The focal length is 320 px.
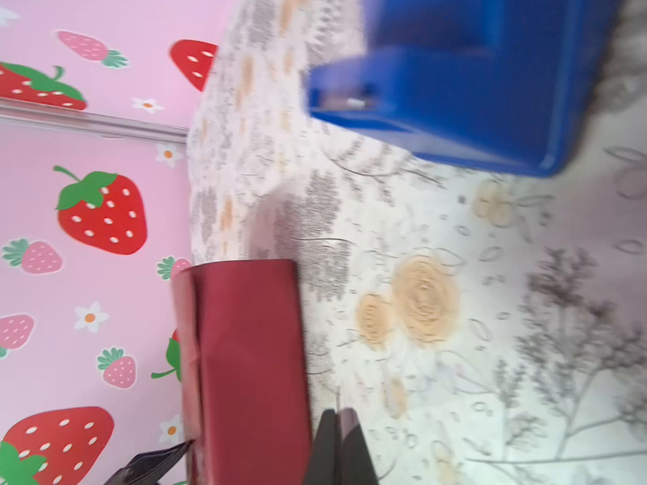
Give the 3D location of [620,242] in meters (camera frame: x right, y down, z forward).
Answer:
(0.082, 0.000, 0.082)

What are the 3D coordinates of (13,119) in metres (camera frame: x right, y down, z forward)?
(-0.634, -0.237, 0.692)

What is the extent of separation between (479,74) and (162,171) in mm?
886

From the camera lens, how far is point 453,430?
0.131 m

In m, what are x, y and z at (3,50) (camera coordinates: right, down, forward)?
(-0.517, -0.290, 0.548)

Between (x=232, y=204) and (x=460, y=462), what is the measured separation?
1.268 ft

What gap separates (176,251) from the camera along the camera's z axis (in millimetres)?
824

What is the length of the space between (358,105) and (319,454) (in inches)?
3.06

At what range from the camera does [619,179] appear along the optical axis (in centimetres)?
8.2

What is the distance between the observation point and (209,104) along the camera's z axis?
0.565 m

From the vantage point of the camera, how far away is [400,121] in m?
0.070

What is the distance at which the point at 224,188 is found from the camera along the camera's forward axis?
0.480m

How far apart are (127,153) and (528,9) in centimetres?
90.5

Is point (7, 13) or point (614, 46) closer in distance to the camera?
point (614, 46)

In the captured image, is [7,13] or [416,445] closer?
[416,445]

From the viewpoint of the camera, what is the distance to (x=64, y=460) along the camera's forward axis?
68.2cm

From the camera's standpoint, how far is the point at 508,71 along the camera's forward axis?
73 mm

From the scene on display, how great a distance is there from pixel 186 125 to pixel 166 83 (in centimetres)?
17.9

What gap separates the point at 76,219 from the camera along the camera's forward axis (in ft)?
2.410

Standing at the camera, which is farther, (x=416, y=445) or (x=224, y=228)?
(x=224, y=228)

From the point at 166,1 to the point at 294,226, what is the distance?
1.338ft

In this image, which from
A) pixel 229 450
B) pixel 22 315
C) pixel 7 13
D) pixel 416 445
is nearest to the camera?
pixel 416 445

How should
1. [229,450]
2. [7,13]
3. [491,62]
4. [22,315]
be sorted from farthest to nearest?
[22,315]
[7,13]
[229,450]
[491,62]
